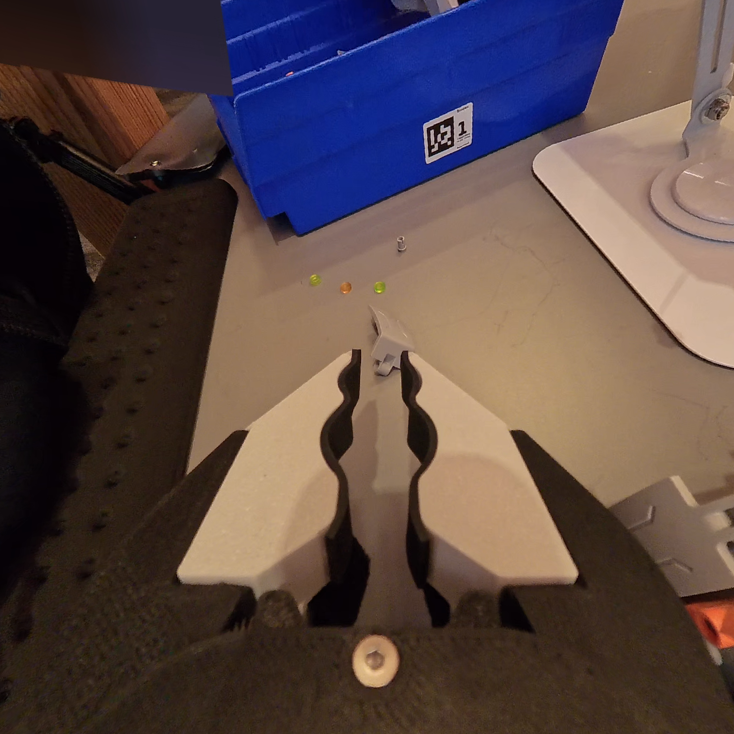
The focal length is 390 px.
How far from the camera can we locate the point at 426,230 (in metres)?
0.296

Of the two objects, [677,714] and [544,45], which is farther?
[544,45]

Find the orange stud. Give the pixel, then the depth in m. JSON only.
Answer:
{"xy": [345, 287], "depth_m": 0.277}

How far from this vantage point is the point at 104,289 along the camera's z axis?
0.991 feet

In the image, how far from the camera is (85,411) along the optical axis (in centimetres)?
23.5

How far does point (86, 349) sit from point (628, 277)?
344 mm

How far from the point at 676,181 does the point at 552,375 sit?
0.542 feet

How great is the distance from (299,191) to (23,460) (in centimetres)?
23.5

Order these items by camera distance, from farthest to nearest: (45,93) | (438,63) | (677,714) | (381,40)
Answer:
(45,93) → (438,63) → (381,40) → (677,714)

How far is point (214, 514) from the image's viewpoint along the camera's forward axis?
0.237 feet

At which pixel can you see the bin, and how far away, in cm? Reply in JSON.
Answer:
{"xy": [369, 178], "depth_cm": 30.6}

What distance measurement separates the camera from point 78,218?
645 millimetres

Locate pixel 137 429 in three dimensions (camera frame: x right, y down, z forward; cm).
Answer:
(-12.7, 3.6, 22.0)

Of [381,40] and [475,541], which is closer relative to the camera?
[475,541]

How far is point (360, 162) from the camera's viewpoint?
0.293m

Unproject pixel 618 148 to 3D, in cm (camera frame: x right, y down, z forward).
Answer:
(18.9, -16.1, 29.6)

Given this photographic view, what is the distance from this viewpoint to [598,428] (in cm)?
18.4

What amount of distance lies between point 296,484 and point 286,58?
0.452 metres

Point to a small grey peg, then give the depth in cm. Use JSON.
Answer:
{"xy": [401, 243], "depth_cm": 28.2}

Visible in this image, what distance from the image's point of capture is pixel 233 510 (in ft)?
0.239
